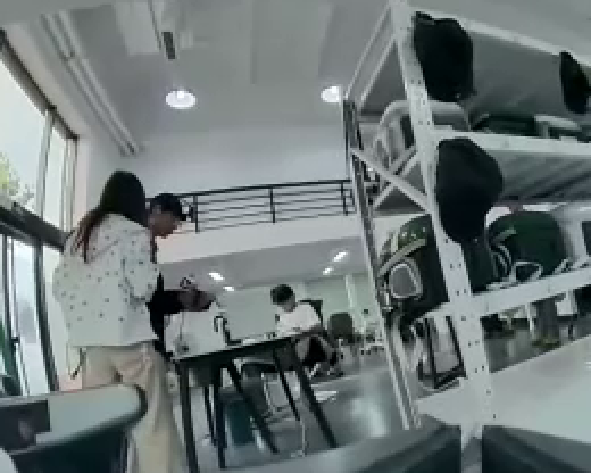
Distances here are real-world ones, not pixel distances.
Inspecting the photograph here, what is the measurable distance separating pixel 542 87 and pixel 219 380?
7.627 feet

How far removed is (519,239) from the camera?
903mm

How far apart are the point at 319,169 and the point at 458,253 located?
645.4cm

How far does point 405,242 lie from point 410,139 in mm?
313

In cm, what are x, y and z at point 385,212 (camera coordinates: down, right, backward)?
(-9.6, 34.2, -134.1)

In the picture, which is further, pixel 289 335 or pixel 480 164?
pixel 289 335

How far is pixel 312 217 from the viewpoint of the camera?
22.776 ft

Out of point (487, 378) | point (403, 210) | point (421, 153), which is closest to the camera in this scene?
point (487, 378)

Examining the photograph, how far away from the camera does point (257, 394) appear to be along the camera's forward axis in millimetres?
2868

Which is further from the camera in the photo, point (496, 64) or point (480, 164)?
point (496, 64)

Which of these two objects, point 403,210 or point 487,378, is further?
point 403,210

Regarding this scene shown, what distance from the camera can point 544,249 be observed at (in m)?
0.908

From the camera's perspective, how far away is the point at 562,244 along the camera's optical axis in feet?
3.033

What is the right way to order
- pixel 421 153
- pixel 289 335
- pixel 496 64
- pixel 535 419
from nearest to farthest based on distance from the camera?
pixel 535 419, pixel 421 153, pixel 496 64, pixel 289 335

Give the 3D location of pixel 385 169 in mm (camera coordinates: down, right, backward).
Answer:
(-212, 266, -1055)

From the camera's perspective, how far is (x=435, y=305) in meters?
0.851

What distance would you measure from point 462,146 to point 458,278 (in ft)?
0.980

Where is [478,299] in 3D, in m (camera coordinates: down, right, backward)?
(0.141, 0.391, -0.676)

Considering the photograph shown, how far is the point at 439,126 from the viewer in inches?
39.49

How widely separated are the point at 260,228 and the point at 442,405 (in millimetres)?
5967

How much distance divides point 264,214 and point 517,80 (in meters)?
5.976

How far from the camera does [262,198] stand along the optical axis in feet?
22.727

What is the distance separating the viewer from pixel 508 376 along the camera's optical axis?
3.720 feet
